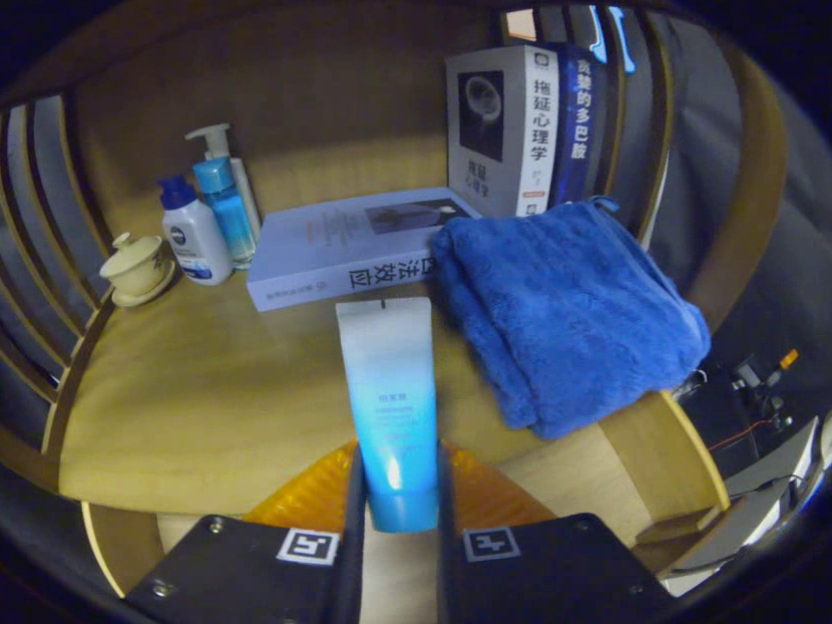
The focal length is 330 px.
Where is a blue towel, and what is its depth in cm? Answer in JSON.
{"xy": [584, 332], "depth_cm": 16.0}
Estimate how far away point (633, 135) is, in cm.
17.1
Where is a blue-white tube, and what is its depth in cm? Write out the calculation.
Location: (384, 327)
Endpoints: (354, 419), (435, 413)
Size in the image = √((435 - 354)² + (419 - 413)²) = 81 px
Actual size ≈ 3.3 cm
Distance from the camera = focal length × actual size / size in the image = 330 × 3.3 / 81 = 13.4 cm
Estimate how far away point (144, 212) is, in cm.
28.2
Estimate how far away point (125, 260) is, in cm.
24.2
